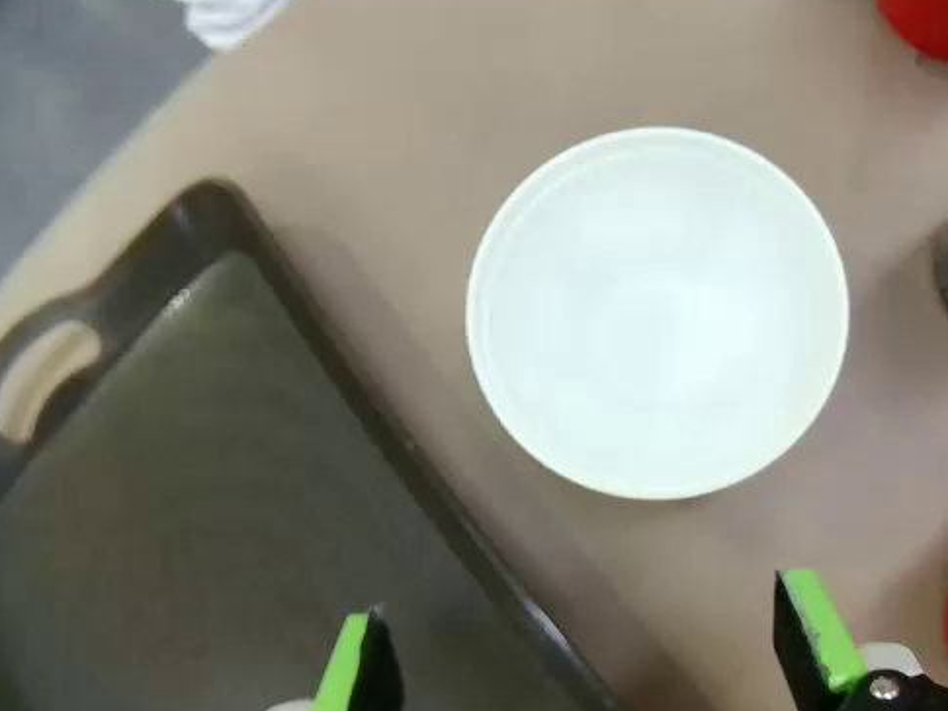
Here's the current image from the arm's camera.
Planning a pinch grasp on the white bowl near (657, 286): how wide is it, in cm?
=> 10.9
